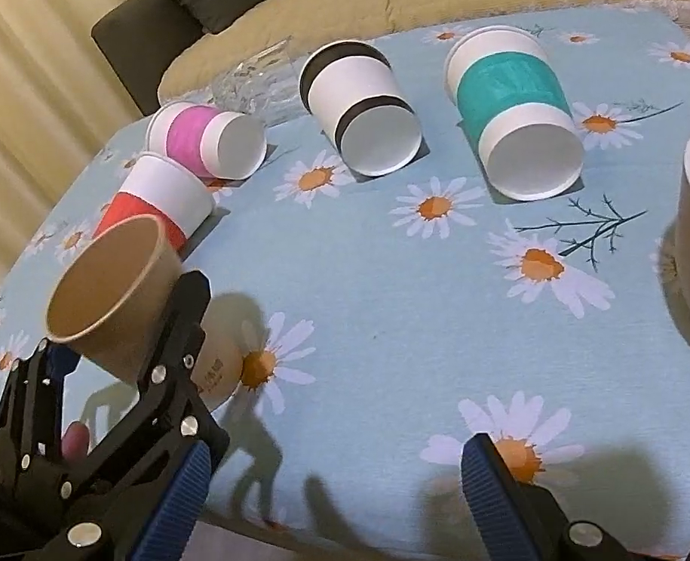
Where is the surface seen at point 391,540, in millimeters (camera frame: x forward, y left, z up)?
(166, -20, -104)

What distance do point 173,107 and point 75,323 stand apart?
255 mm

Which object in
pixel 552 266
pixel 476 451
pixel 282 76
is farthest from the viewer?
pixel 282 76

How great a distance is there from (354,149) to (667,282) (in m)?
0.193

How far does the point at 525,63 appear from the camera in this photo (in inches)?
8.66

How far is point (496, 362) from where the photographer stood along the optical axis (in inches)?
7.22

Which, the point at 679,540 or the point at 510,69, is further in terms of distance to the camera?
the point at 510,69

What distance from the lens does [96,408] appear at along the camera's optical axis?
25.6 centimetres

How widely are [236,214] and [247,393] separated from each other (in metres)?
0.161

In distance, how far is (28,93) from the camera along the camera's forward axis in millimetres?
884

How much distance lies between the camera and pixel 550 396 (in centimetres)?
16.4

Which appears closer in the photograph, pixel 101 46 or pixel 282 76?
pixel 282 76

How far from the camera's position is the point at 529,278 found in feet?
0.673

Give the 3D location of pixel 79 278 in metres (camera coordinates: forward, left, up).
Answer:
(0.198, 0.128, 0.004)

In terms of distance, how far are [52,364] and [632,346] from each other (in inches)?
10.38

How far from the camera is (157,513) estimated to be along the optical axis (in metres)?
0.075

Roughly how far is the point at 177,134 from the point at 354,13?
600 millimetres

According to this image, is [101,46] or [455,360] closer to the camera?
[455,360]

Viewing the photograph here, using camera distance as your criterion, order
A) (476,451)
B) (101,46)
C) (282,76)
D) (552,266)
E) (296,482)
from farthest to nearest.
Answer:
(101,46) > (282,76) > (552,266) > (296,482) > (476,451)

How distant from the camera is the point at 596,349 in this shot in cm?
16.8

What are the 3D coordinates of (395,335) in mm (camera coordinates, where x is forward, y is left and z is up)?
(212, -23, -25)

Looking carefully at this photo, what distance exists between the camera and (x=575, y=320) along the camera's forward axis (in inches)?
7.13

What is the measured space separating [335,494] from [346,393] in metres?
0.045
